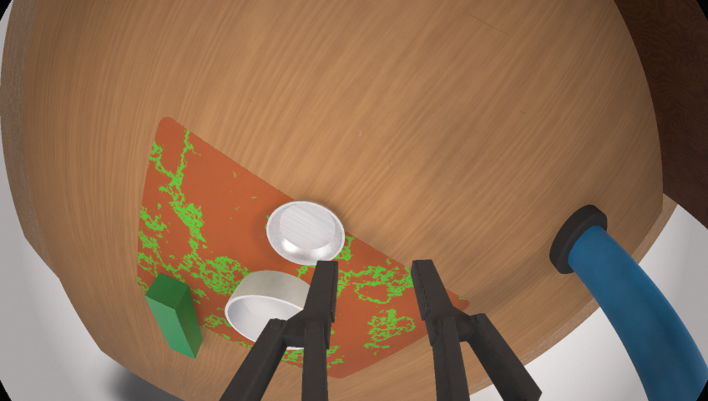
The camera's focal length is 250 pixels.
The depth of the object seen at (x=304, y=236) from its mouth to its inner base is 0.4 inches.
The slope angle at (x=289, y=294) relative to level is 84 deg.
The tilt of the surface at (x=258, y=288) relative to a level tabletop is 84 deg.
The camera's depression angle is 61 deg.
